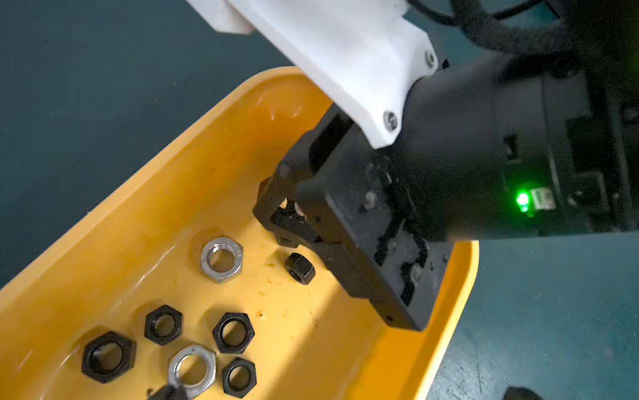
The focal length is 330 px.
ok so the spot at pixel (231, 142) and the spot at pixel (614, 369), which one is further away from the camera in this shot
The spot at pixel (614, 369)
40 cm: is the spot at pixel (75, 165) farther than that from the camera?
No
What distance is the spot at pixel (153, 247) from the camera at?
19.5 cm
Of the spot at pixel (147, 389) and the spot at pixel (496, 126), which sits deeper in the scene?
The spot at pixel (147, 389)
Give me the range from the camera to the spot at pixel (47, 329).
15.7 cm
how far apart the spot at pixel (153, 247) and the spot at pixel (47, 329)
5.6 cm
